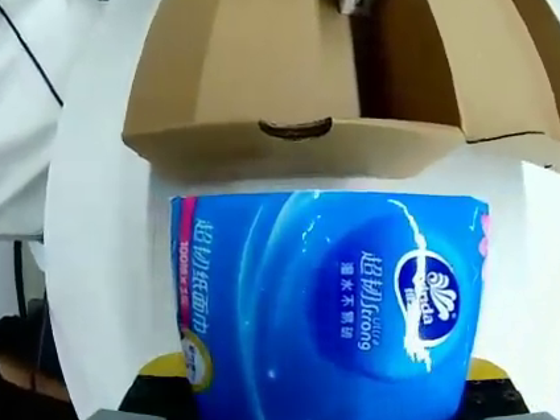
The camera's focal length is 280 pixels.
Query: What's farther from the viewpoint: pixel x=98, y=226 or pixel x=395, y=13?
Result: pixel x=98, y=226
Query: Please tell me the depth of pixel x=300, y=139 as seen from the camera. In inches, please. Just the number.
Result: 4.6
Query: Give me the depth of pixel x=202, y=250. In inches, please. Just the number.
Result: 2.7
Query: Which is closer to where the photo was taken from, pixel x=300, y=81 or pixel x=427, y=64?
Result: pixel x=427, y=64
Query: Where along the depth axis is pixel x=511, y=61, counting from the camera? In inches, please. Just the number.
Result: 4.8
